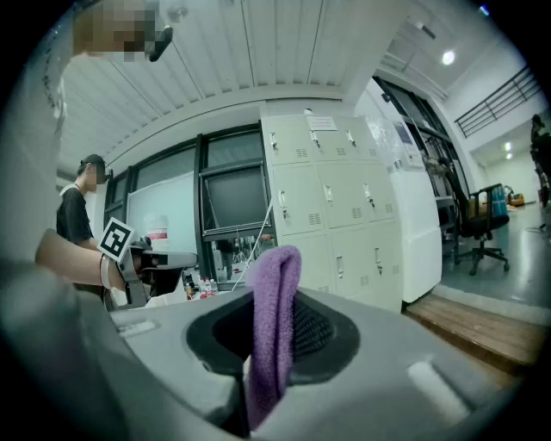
camera to pixel (x=386, y=286) distance pls
Answer in millimetres.

713 mm

camera to pixel (x=231, y=282) distance pls
Answer in millimetres.

1621 mm

camera to pixel (x=156, y=210) distance pls
Answer in millimetres.

1635 mm

camera to pixel (x=362, y=271) distance pls
Answer in millimetres.

733 mm

camera to pixel (x=337, y=232) distance pls
Answer in millimetres.

764 mm

camera to pixel (x=374, y=144) distance pls
Answer in millimetres.

836 mm

How far from the camera would you say pixel (x=325, y=176) is? Answer in millimetres.

805 mm

